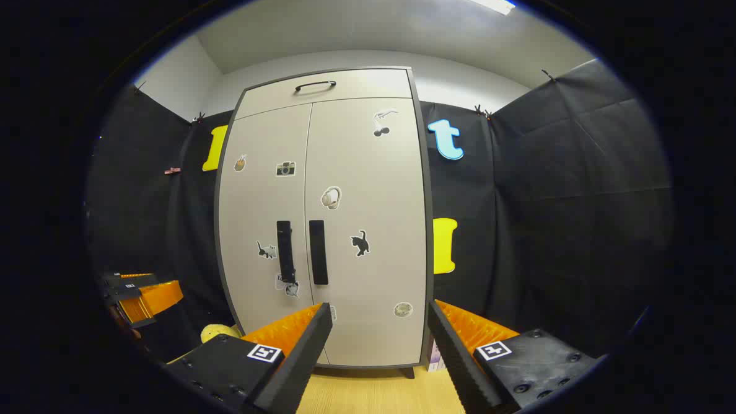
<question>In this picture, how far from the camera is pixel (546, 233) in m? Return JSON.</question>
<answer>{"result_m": 0.529}</answer>
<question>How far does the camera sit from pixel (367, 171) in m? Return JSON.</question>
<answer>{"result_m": 0.418}</answer>
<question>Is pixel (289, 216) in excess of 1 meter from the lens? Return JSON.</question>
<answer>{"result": false}</answer>
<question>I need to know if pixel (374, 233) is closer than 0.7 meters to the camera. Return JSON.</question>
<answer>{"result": true}</answer>
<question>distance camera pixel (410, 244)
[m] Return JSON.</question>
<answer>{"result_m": 0.397}</answer>
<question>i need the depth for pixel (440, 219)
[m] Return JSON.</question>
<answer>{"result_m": 0.860}</answer>
